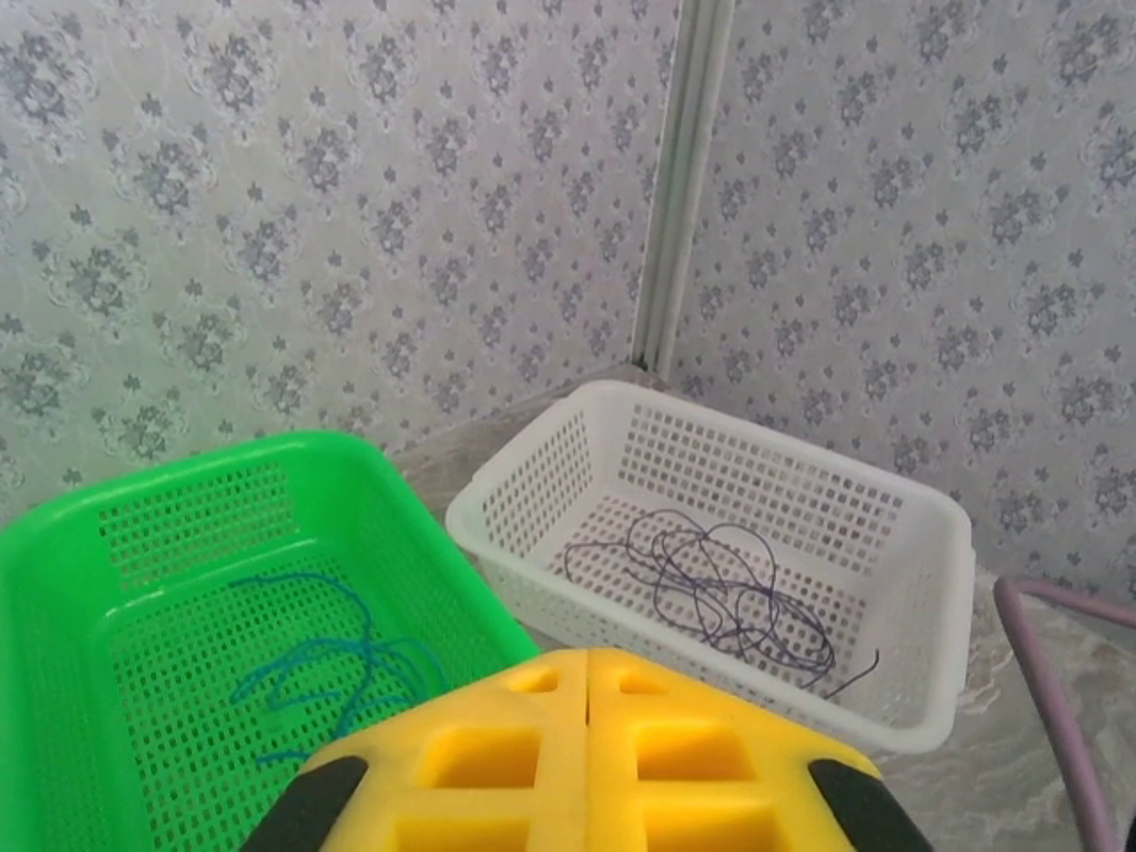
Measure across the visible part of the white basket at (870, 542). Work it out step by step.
Physical size ≈ 35.6 cm
Opposite edges: (479, 470), (968, 641)
Size in the image = √((968 − 479)² + (641 − 470)²) = 518 px
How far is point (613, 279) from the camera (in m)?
0.865
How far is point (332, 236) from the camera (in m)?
0.589
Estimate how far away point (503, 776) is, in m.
0.072
